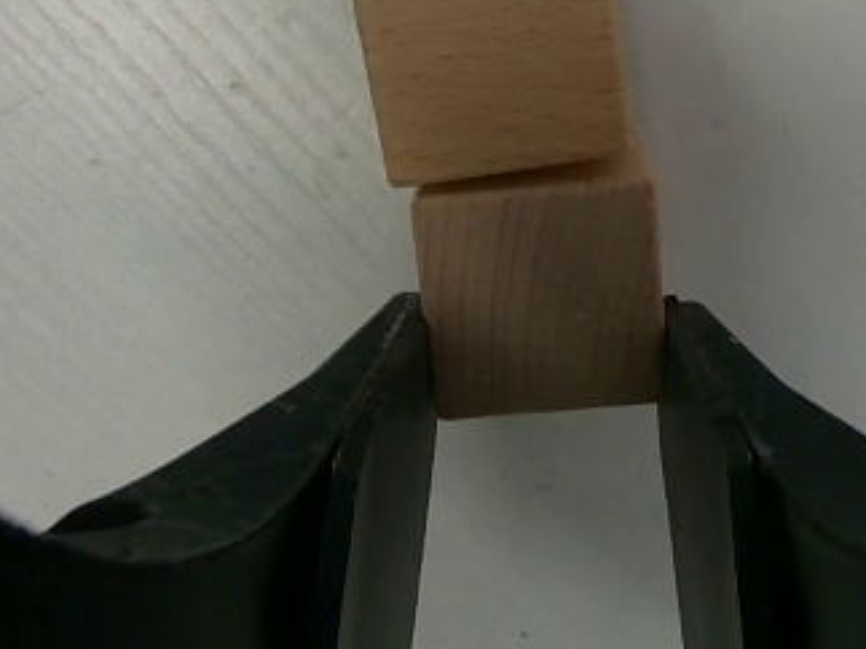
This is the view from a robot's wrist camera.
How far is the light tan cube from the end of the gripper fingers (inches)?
0.8
